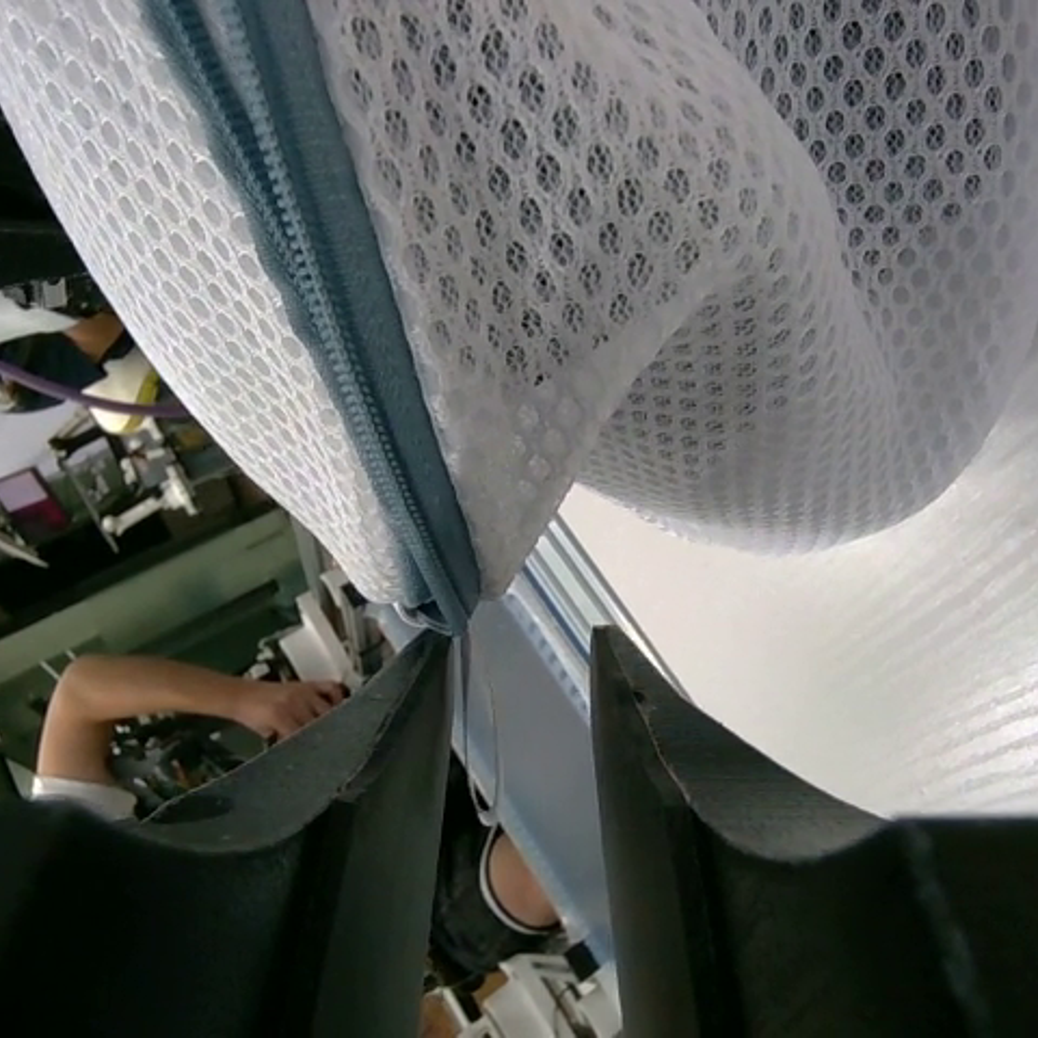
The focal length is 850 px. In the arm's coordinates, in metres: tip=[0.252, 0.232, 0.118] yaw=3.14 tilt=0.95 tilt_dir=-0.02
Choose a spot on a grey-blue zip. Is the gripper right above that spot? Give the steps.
Grey-blue zip: pixel (245, 55)
Where the gripper would land: (910, 410)
Error right in the image ≈ -0.004 m
Error up in the image ≈ 0.100 m
Image right, in the arm's axes = (cos(yaw), sin(yaw)) = (cos(3.14), sin(3.14)) = (-1.000, 0.002)
Image up, in the arm's axes = (-sin(yaw), cos(yaw)) = (-0.002, -1.000)
Move = error right * image right + error up * image up = -0.004 * (-1.000, 0.002) + 0.100 * (-0.002, -1.000) = (0.004, -0.100) m
Goal = tip + move = (0.252, 0.232) + (0.004, -0.100) = (0.256, 0.132) m
Length of the move = sqrt(0.004^2 + (-0.100)^2) = 0.100 m
Lined up (within 0.02 m)? 0.100 >= 0.02, so no
